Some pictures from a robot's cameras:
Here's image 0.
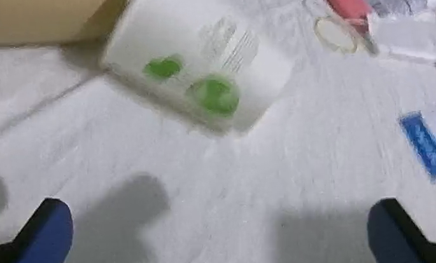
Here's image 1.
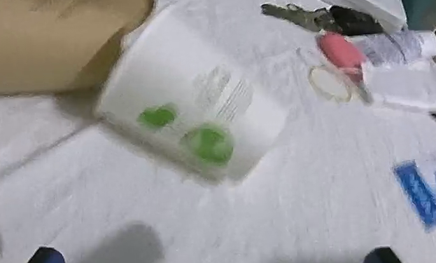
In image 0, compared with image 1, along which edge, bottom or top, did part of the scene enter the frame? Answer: Bottom.
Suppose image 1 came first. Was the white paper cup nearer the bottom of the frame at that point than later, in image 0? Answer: Yes.
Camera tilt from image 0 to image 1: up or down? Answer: Up.
